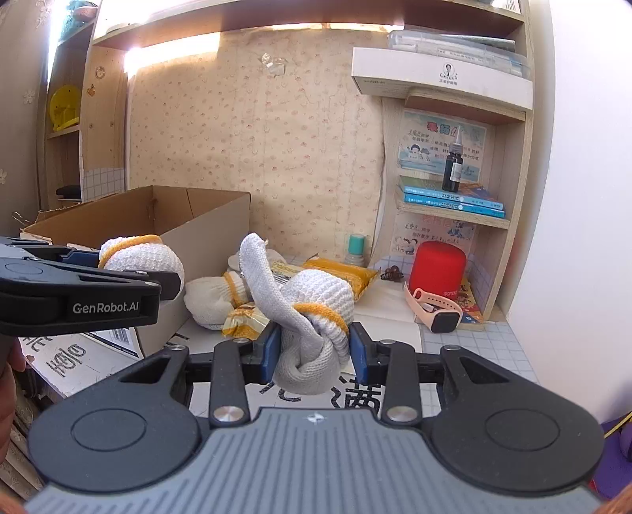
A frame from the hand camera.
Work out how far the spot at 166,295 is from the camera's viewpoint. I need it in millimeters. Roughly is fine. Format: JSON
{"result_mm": 177}

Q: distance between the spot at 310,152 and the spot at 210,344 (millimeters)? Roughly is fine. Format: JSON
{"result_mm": 355}

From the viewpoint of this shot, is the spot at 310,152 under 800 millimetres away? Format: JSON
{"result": true}

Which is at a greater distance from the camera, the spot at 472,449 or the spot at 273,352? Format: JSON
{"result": "spot at 273,352"}

